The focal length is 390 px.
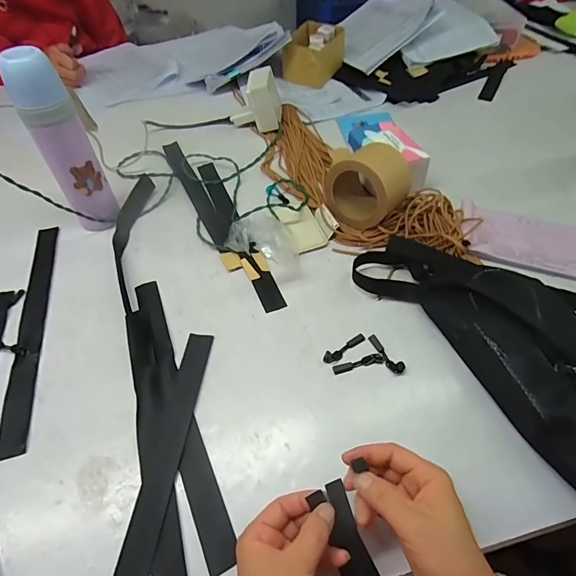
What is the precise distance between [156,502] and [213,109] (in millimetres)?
763

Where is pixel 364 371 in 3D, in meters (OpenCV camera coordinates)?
(0.090, 0.099, 0.465)

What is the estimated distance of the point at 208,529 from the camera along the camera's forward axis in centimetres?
36.7

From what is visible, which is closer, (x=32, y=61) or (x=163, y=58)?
(x=32, y=61)

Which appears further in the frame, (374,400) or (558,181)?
(558,181)

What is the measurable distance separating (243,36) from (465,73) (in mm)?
542

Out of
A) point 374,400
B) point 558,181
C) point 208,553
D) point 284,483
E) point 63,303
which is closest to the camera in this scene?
point 208,553

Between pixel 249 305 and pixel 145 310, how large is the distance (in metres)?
0.138

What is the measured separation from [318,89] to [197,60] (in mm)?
304

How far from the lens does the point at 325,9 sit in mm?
1792

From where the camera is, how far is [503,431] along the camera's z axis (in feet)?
1.379

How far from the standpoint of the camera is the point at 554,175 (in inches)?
26.96

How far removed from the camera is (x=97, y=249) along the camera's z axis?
23.05 inches

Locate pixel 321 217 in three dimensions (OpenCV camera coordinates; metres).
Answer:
(0.052, -0.110, 0.611)

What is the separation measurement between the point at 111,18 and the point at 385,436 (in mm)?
1372

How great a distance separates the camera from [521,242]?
0.576 metres

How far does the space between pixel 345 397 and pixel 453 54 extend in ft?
2.721

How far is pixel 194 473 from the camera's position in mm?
397

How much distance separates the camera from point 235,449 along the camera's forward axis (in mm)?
413

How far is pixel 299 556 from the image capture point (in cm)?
29.9

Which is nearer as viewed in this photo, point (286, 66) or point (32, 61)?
point (32, 61)

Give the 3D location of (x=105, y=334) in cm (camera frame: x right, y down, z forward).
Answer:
(-23.3, 5.9, 50.0)

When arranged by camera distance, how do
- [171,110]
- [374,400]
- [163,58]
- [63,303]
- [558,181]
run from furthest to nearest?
1. [163,58]
2. [171,110]
3. [558,181]
4. [63,303]
5. [374,400]
